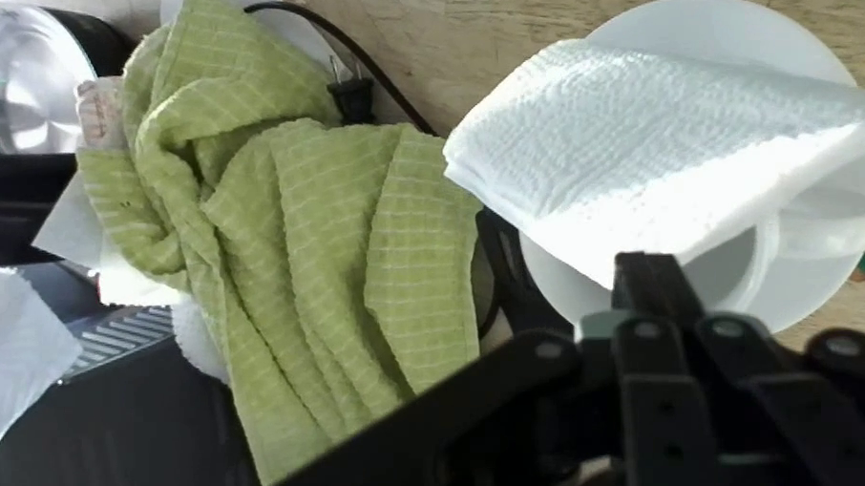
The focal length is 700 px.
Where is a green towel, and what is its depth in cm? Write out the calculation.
Position in the image: (297, 217)
Edge pixels: (161, 281), (410, 127)
Size in the image = sqrt((410 - 161)^2 + (281 - 127)^2) = 293 px
Physical size: about 16.0 cm
Distance = focal length * physical size / size in the image = 700 * 16.0 / 293 = 38.2 cm
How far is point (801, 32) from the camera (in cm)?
31.1
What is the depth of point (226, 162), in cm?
40.9
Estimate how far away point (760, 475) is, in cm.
9.3
